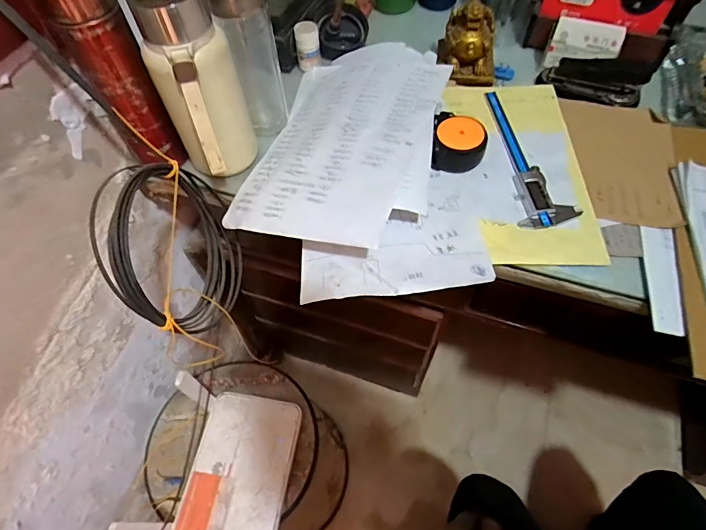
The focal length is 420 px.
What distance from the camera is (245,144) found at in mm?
515

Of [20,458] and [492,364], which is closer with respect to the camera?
[20,458]

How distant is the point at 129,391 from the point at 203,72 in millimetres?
536

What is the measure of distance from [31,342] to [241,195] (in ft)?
0.98

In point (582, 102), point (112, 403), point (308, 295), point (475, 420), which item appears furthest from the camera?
point (475, 420)

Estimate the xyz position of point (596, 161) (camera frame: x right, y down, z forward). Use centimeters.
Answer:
(32.4, -13.8, 56.4)

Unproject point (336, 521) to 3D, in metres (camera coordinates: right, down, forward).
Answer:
(-0.043, 0.649, 1.071)

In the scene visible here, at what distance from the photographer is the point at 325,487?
3.407 ft

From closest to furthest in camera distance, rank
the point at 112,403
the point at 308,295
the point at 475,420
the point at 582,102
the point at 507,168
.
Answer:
the point at 308,295 < the point at 507,168 < the point at 582,102 < the point at 112,403 < the point at 475,420

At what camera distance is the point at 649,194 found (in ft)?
1.60

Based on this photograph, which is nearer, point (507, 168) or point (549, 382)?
point (507, 168)

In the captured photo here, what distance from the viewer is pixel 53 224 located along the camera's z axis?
1.602 feet

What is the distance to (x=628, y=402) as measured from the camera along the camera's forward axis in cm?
111.3

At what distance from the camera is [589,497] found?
1.02 meters

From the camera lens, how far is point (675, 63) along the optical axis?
0.59 meters

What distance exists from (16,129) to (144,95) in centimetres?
12.4

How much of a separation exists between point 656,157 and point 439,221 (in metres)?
0.29

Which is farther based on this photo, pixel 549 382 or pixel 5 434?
pixel 549 382

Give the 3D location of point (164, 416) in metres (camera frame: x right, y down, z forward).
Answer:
(-0.321, 0.259, 0.723)

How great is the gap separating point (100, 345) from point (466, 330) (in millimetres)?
874

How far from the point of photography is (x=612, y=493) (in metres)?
1.01

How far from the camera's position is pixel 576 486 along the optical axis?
1.04m

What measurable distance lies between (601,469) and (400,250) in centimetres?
94.2
